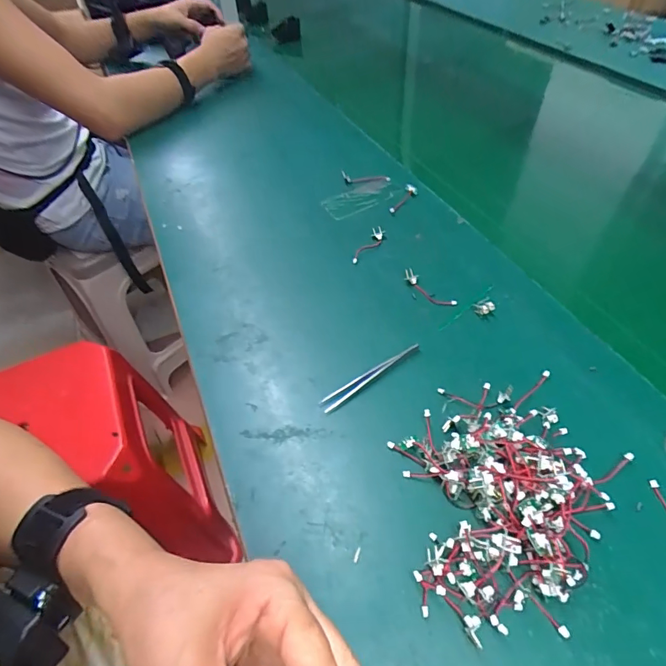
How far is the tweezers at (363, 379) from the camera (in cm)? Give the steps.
Edges: (323, 411), (417, 344)
True size across the line of sight ~ 10.1 cm
Size in pixels = sqrt((417 - 323)**2 + (411 - 344)**2) = 115 px
Focal length ~ 430 px
Depth = focal length * true size / size in pixels = 430 * 10.1 / 115 = 37.8 cm
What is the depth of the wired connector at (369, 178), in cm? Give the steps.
Edges: (341, 176), (390, 182)
True size across the line of sight ~ 6.3 cm
Size in pixels = sqrt((390 - 341)**2 + (182 - 176)**2) = 49 px
Depth = focal length * true size / size in pixels = 430 * 6.3 / 49 = 55.3 cm
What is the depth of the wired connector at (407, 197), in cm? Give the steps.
Edges: (414, 185), (392, 215)
True size across the line of sight ~ 4.5 cm
Size in pixels = sqrt((414 - 392)**2 + (215 - 185)**2) = 37 px
Depth = focal length * true size / size in pixels = 430 * 4.5 / 37 = 52.3 cm
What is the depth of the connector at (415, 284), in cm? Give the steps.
Edges: (405, 270), (456, 306)
True size across the line of sight ~ 6.3 cm
Size in pixels = sqrt((456 - 405)**2 + (306 - 270)**2) = 62 px
Depth = focal length * true size / size in pixels = 430 * 6.3 / 62 = 43.7 cm
